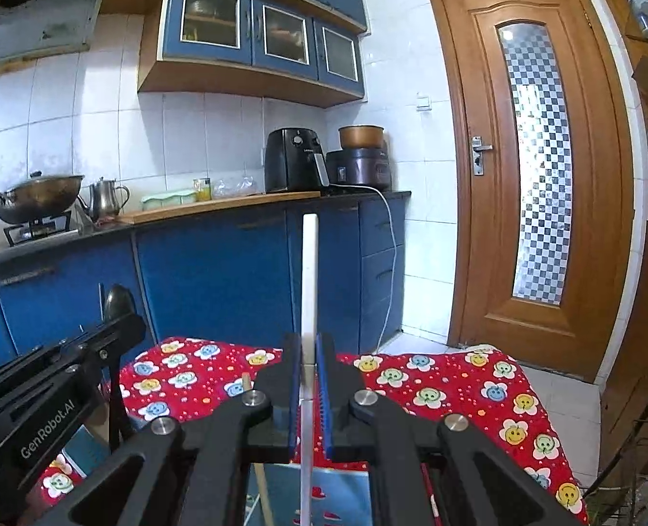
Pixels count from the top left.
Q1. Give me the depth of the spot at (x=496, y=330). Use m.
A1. 1.23 meters

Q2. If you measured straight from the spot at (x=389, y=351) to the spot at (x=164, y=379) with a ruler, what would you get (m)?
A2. 1.28 meters

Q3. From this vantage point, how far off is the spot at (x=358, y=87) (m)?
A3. 1.39 meters

